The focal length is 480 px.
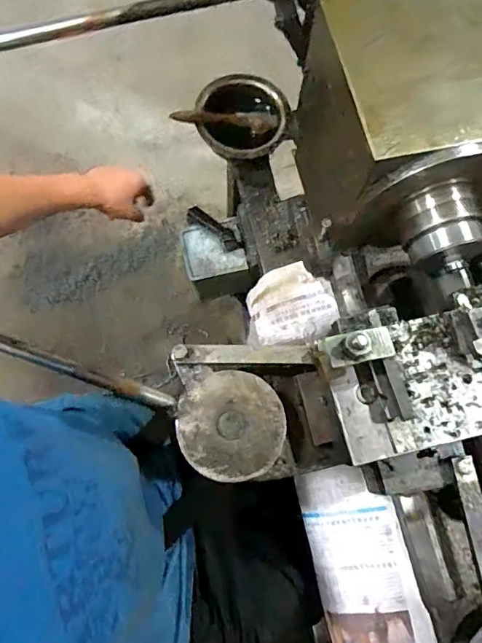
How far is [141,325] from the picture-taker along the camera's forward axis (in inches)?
53.68

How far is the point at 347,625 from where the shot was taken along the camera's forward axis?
543 millimetres

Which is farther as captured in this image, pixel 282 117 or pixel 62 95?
pixel 62 95

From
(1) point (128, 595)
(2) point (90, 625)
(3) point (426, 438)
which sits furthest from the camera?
(3) point (426, 438)

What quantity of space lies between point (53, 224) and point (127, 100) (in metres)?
0.492

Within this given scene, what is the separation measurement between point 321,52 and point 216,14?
1.130m

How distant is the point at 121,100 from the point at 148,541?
1.454 metres

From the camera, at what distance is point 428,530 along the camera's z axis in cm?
45.2

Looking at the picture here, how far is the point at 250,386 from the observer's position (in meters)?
0.447

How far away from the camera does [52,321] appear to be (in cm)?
135.4

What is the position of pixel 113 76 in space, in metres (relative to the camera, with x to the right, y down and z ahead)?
(-0.407, -0.784, 1.522)

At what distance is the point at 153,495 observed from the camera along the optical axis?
21.17 inches

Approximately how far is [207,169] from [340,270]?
1.102 meters

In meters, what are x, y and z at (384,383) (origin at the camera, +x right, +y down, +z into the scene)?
(0.123, 0.053, 0.407)

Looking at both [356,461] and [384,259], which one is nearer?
[356,461]

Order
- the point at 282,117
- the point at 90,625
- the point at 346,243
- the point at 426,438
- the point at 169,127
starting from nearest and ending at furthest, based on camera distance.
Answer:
the point at 90,625 → the point at 426,438 → the point at 346,243 → the point at 282,117 → the point at 169,127

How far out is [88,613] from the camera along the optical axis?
0.299m

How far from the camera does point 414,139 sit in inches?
14.98

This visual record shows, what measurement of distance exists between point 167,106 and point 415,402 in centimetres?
140.3

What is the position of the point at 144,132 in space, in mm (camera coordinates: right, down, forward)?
(-317, -620, 1560)

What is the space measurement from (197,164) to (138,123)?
0.789ft

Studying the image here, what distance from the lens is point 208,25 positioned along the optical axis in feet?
4.607
